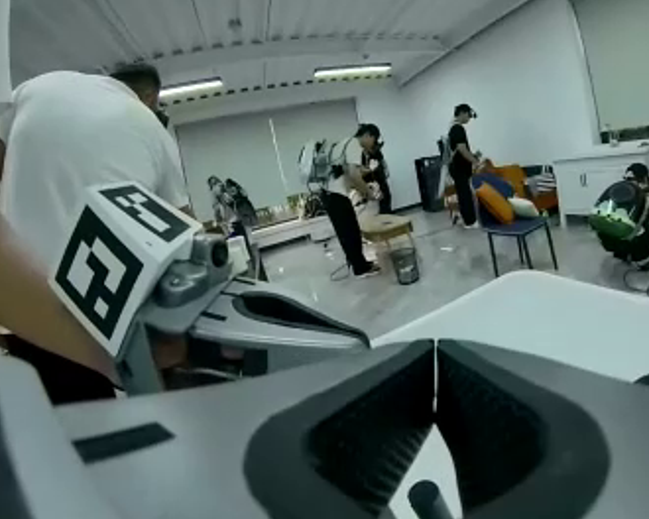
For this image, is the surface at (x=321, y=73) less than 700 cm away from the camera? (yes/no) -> yes
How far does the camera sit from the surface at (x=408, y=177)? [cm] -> about 456.5 cm
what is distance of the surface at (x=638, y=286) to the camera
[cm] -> about 114.3 cm
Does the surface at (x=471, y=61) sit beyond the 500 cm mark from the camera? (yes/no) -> no
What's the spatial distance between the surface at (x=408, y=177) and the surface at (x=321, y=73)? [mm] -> about 2128 mm
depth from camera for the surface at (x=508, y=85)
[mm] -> about 2775 mm
